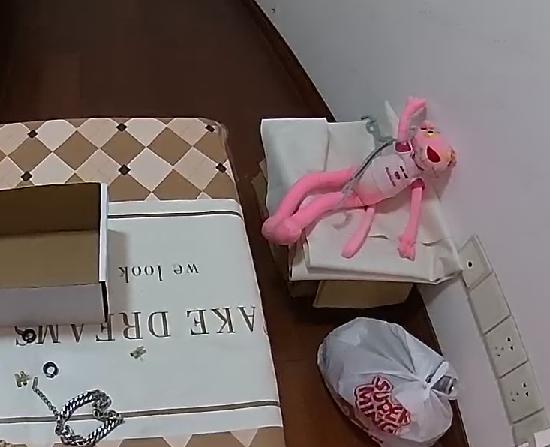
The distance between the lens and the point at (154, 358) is 39.9 centimeters.
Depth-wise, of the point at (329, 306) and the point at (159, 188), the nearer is the point at (159, 188).
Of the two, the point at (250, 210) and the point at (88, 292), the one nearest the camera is the point at (88, 292).
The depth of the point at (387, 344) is 85.1 centimeters.
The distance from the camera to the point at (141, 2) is 188.3 centimeters.
